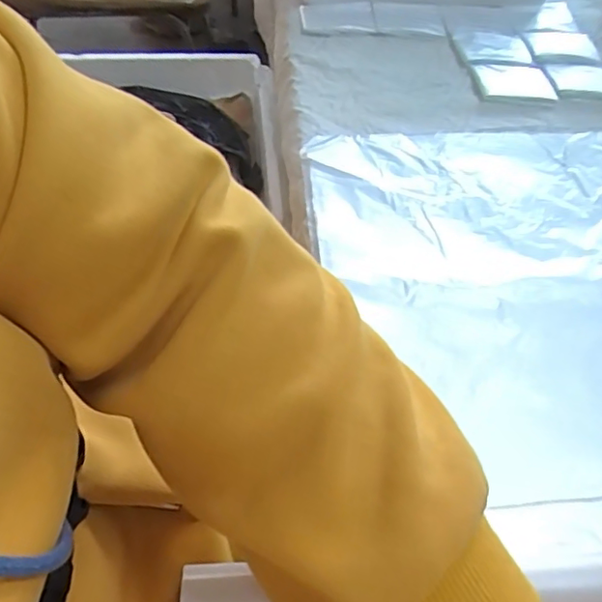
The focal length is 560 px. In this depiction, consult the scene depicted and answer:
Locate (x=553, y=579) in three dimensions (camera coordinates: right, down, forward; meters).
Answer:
(0.129, 0.142, 0.294)

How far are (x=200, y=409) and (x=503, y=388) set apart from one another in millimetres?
243

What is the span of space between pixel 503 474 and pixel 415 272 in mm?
158

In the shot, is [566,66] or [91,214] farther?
[566,66]

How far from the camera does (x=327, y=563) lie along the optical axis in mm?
207

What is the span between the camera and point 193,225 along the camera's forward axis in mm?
217

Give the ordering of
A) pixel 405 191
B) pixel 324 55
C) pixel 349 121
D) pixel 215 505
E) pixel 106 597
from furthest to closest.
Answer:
pixel 324 55 > pixel 349 121 > pixel 405 191 > pixel 106 597 > pixel 215 505

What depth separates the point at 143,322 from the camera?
22.2cm

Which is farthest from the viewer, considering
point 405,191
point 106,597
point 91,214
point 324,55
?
point 324,55

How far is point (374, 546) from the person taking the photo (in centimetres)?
20.6

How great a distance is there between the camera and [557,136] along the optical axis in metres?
0.529

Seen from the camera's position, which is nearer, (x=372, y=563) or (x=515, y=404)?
(x=372, y=563)

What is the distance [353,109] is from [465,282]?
0.242 metres

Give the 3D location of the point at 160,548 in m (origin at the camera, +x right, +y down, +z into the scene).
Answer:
(-0.073, 0.129, 0.302)

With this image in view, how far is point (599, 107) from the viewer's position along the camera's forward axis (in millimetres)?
583

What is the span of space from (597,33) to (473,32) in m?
0.160

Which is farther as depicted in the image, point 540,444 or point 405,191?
point 405,191

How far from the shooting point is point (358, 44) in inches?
25.09

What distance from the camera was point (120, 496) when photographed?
29.9cm

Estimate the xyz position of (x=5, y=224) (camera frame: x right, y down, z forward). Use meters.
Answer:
(-0.098, -0.026, 0.187)

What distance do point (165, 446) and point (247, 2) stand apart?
1677mm

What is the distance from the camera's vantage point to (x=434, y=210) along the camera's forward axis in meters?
0.479

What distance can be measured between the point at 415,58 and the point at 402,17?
0.083 m
